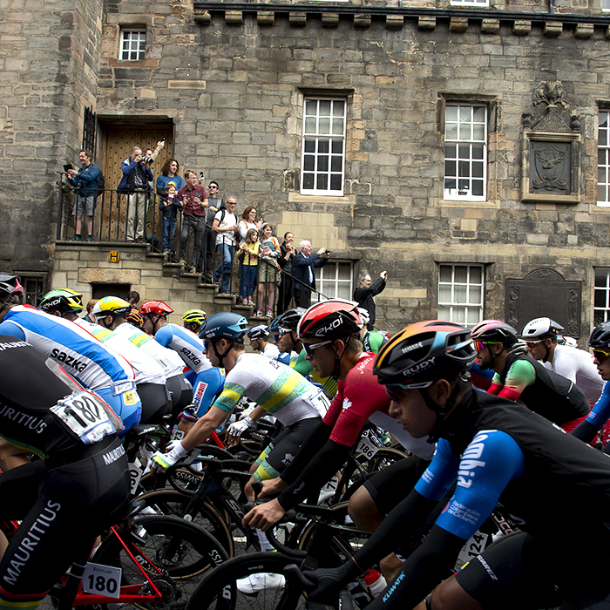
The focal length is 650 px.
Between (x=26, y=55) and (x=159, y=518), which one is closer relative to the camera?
(x=159, y=518)

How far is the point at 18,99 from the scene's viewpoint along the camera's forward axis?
15672 mm

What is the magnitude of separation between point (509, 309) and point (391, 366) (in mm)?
15225

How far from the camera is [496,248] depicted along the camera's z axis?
56.2 ft

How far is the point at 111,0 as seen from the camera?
57.1 feet

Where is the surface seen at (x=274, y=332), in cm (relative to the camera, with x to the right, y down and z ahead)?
(-52, 46, 1109)

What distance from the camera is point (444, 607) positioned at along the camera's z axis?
8.21 ft

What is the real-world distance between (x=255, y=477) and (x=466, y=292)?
13841mm

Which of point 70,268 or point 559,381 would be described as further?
point 70,268

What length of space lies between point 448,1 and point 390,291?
26.2ft

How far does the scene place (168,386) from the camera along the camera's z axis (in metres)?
7.83

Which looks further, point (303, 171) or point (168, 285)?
point (303, 171)

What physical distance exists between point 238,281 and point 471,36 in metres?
9.04

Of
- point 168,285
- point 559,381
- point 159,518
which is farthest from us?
point 168,285

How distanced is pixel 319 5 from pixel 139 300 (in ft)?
29.8

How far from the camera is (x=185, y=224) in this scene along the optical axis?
1490cm

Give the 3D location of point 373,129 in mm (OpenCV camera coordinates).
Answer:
(1799, -4617, 17219)

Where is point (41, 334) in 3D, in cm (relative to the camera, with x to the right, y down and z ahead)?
(-177, 20, 440)

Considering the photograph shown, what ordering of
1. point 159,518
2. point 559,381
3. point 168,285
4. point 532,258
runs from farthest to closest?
point 532,258
point 168,285
point 559,381
point 159,518

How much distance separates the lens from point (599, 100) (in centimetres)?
1744

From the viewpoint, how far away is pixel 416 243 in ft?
55.7

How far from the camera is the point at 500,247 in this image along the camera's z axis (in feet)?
56.2

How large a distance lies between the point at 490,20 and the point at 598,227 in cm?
613
